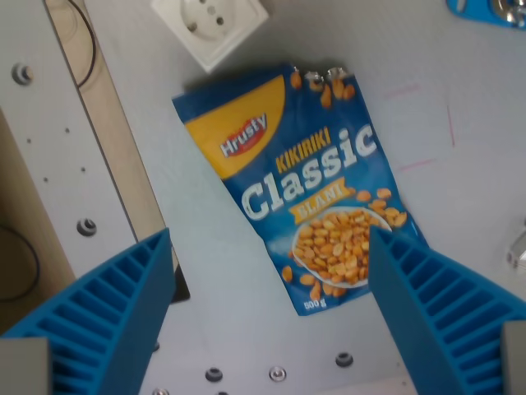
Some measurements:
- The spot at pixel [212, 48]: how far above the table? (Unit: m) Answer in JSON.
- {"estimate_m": 0.040}
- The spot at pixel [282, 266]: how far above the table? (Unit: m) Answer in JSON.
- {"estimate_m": 0.017}
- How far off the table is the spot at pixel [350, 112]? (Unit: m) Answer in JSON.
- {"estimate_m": 0.039}
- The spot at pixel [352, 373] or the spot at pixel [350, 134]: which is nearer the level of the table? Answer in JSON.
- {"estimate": "spot at pixel [352, 373]"}
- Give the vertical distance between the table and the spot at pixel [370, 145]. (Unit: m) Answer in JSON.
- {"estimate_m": 0.042}
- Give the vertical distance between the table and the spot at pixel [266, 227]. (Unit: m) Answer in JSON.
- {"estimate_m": 0.028}
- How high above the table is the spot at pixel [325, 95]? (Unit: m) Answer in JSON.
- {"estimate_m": 0.037}
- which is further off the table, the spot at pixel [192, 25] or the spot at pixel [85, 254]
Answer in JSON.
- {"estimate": "spot at pixel [192, 25]"}
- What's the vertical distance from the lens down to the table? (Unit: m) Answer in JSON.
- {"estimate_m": 0.429}
